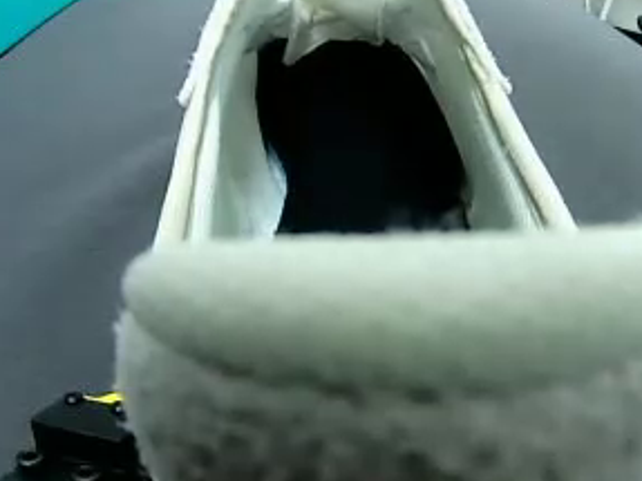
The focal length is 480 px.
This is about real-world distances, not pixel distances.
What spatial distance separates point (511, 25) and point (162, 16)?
0.35 m

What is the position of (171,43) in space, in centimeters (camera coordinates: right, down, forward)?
(-12.2, -15.1, 33.6)

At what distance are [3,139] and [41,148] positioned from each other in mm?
37

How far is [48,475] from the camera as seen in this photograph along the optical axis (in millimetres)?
60

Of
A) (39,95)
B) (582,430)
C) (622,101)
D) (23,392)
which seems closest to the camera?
(582,430)

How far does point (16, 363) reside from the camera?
5.35 inches

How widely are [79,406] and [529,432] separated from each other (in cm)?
7.3

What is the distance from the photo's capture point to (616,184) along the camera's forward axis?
0.743 feet

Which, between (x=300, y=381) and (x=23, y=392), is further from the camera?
(x=23, y=392)

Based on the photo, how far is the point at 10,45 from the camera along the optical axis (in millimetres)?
338

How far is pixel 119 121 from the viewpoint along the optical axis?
0.25m

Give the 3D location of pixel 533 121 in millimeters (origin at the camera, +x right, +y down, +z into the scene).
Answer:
(134, -74, 271)

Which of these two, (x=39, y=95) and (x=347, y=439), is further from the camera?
(x=39, y=95)

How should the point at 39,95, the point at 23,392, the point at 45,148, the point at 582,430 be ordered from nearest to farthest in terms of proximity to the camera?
the point at 582,430
the point at 23,392
the point at 45,148
the point at 39,95

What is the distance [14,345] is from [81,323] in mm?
29

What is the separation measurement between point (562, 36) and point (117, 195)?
46.3cm

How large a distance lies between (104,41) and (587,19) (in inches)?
23.29

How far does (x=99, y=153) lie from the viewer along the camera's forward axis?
0.23 metres

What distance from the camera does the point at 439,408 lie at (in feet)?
0.13

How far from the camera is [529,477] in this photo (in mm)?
39

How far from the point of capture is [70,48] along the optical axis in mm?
335

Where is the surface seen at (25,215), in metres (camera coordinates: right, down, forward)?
(-0.137, -0.008, 0.188)

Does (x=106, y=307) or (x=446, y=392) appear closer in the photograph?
(x=446, y=392)
